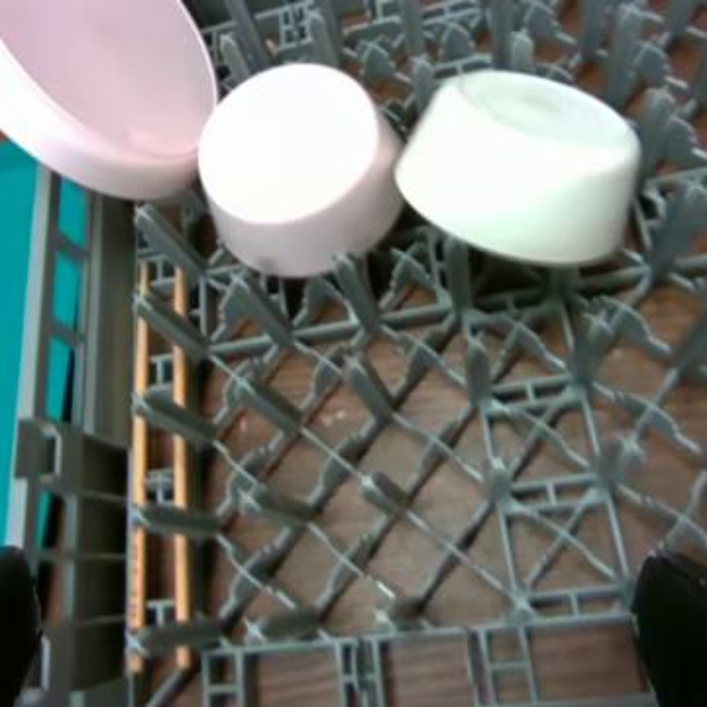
The white cup located at (519, 165) — how wide is it in reality? Tell me briefly.
Answer:
Just about 10.4 centimetres.
Say the depth of the white cup located at (519, 165). Tell me briefly.
Answer:
Approximately 27.8 centimetres.
